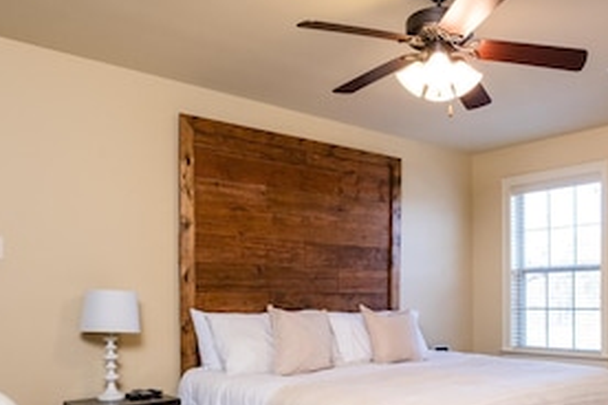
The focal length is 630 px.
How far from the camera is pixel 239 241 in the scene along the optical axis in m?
4.46

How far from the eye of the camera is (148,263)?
4.16m

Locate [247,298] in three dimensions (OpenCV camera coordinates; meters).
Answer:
(-0.36, 0.67, 4.43)

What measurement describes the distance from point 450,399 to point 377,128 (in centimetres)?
293

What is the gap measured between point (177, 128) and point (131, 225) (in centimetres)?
70

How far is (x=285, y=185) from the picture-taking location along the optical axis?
15.4 feet

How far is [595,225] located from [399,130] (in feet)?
5.86

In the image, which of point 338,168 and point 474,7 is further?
point 338,168

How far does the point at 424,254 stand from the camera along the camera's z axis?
5456 millimetres

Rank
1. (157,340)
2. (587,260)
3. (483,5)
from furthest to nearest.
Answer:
(587,260) > (157,340) > (483,5)

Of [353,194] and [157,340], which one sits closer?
[157,340]

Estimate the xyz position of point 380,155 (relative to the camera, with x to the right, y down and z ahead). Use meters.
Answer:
(0.64, -0.37, 5.23)

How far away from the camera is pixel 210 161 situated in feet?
14.5

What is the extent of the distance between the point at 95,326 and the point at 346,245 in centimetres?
197

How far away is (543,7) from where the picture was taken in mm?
2991

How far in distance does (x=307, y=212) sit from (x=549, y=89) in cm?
191

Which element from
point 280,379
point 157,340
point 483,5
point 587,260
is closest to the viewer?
point 483,5

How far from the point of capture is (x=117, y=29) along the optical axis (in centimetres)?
364

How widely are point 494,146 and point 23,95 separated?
3637 mm

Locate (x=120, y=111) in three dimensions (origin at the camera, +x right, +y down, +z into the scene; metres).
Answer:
(-1.05, -0.51, 4.19)

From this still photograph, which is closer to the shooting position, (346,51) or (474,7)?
(474,7)

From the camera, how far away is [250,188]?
14.9 feet

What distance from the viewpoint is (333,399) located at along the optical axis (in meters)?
2.82
